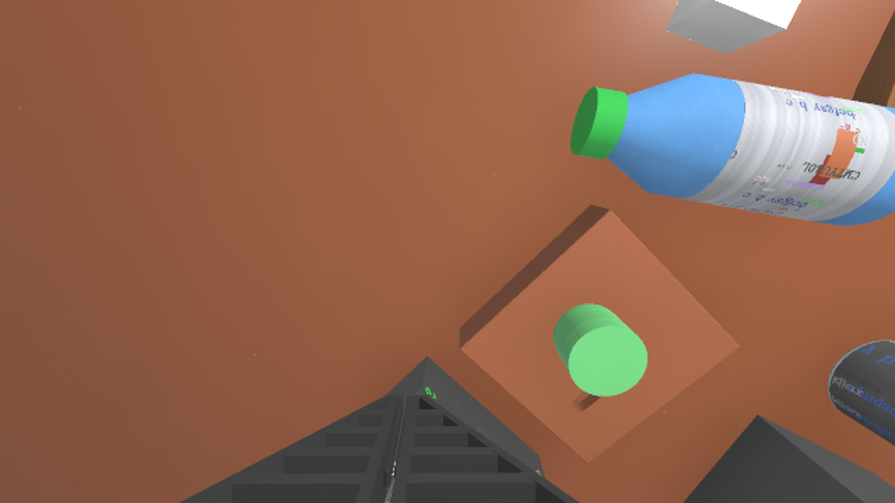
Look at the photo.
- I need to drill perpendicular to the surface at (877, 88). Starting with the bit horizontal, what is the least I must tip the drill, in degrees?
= 0
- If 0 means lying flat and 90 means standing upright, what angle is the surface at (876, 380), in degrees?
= 90
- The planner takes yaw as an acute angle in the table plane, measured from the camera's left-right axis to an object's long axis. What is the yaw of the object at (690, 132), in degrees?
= 10
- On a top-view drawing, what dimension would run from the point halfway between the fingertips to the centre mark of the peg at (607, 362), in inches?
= 3.4
